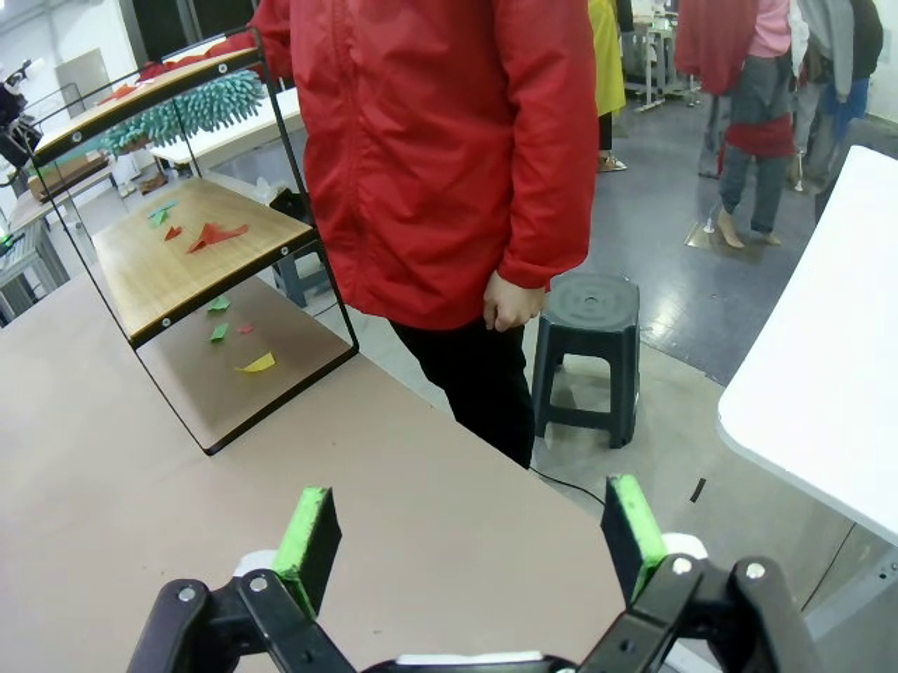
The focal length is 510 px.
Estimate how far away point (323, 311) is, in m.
2.235
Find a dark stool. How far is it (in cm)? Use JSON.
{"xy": [591, 316], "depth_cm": 127.2}
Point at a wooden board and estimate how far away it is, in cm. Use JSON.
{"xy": [157, 281], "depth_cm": 45.0}
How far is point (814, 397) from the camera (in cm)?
41.4
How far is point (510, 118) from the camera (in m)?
0.533
